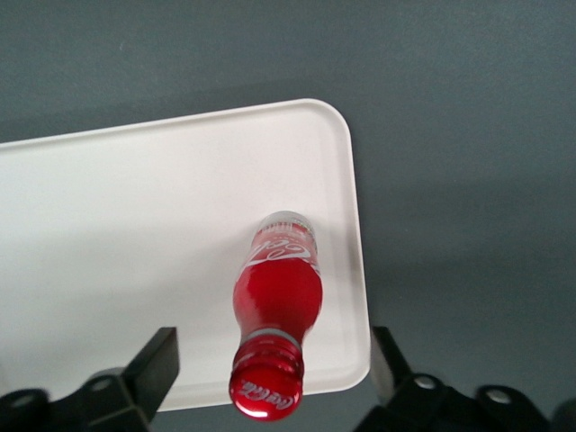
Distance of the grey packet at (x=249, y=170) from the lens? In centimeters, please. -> not visible
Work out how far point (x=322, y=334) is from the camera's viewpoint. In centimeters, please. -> about 32.6 centimeters
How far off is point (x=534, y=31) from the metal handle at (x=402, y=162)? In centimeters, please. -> not in view
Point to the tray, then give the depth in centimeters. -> (x=108, y=234), 30.5 centimeters
